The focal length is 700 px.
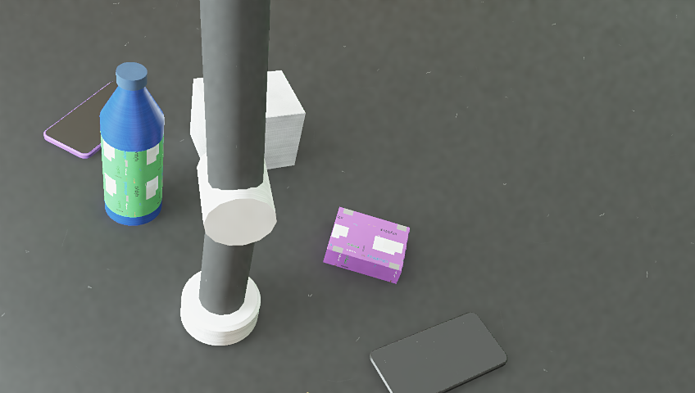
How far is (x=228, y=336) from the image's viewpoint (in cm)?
72.0

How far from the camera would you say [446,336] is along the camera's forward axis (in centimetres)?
79.3

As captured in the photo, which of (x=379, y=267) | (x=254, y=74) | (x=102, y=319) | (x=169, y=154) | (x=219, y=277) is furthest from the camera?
(x=169, y=154)

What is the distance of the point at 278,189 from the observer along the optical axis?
90.7 cm

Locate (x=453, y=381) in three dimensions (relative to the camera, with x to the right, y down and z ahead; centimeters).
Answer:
(11.5, 20.1, 75.3)

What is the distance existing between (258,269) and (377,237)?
150 mm

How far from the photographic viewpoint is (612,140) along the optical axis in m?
1.142

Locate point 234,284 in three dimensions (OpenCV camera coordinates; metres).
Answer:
(-0.111, 0.087, 0.685)

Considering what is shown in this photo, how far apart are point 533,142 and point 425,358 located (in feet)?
1.537

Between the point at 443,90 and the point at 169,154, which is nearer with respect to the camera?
the point at 169,154

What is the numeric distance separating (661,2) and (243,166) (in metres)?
1.317

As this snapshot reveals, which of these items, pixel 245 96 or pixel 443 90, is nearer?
pixel 245 96

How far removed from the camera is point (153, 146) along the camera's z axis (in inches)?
29.30

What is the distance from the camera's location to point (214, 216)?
58.8cm

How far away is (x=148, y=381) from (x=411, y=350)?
27.9 cm

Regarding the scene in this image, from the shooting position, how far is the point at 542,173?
3.427 feet

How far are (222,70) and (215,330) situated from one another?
31.5cm

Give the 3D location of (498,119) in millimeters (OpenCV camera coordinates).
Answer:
(243, -124, 1116)

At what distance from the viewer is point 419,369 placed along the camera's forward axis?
755 millimetres

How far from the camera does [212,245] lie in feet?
2.118

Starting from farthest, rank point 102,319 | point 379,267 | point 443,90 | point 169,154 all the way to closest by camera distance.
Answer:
point 443,90 → point 169,154 → point 379,267 → point 102,319

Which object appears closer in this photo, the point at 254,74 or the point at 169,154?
the point at 254,74

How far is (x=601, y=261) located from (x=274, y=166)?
18.10 inches
